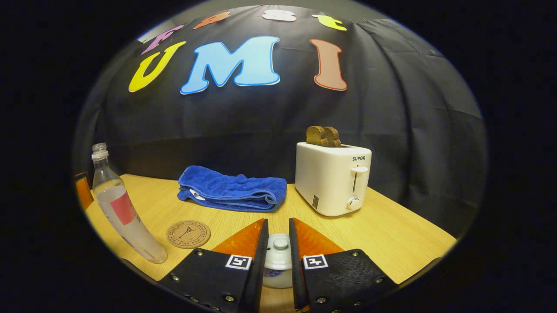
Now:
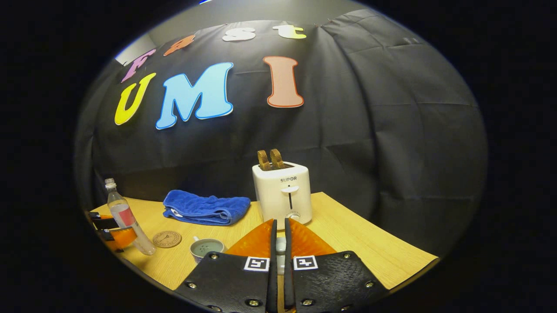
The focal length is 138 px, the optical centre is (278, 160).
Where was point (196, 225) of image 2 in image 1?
[226, 211]
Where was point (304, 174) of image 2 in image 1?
[369, 155]
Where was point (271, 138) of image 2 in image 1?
[312, 117]
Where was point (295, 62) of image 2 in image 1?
[339, 49]
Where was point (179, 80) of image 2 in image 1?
[215, 47]
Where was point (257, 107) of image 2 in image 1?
[301, 84]
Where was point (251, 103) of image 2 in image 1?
[296, 79]
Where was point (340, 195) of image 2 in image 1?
[371, 185]
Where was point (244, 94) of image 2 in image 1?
[290, 69]
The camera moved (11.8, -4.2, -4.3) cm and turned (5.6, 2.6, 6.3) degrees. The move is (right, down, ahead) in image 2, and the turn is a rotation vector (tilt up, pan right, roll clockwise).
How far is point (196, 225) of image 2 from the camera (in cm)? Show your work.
Same point in image 1: (226, 211)
Lens distortion: too large to triangulate
Estimated depth ≈ 30.0 cm
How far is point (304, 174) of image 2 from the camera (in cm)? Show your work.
Same point in image 1: (369, 155)
Lens distortion: too large to triangulate
Estimated depth ≈ 28.9 cm
